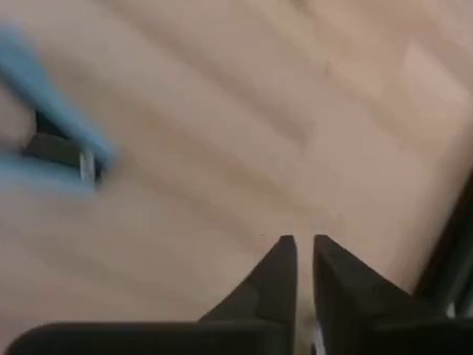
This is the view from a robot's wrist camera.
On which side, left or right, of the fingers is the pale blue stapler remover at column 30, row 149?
Left.
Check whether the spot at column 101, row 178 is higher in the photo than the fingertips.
Yes.
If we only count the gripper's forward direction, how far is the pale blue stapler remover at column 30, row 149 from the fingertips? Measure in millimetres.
18 mm.
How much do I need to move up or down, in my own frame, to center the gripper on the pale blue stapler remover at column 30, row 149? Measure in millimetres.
Up by 29 mm.
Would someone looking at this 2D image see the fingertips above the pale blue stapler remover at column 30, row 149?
No.
